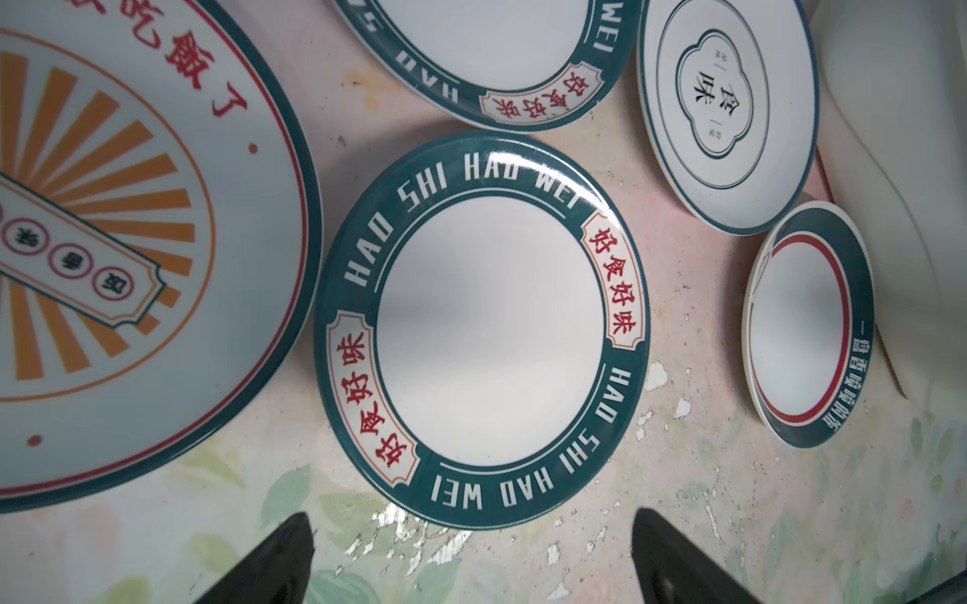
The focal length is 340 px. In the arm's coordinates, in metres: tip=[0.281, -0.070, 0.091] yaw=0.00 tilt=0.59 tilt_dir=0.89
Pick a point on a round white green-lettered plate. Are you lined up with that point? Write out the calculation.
Round white green-lettered plate: at (489, 330)
Spot straight below the gripper: (411, 428)
Gap right in the picture ≈ 0.042 m
Gap up in the picture ≈ 0.044 m
Picture right, in the arm's axes = (cos(yaw), sin(yaw)) = (cos(0.00), sin(0.00)) = (1.000, 0.000)
Picture up, in the arm's axes = (-sin(yaw), cos(yaw)) = (0.000, 1.000)
Move = gap right × picture right + gap up × picture up = 0.042 × (1.000, 0.000) + 0.044 × (0.000, 1.000) = (0.042, 0.044) m
New position = tip + move = (0.281, -0.070) + (0.042, 0.044) = (0.323, -0.026) m
Distance to move = √(0.042² + 0.044²) = 0.061 m
Lined up (within 0.02 m)? 0.061 ≥ 0.02, so no
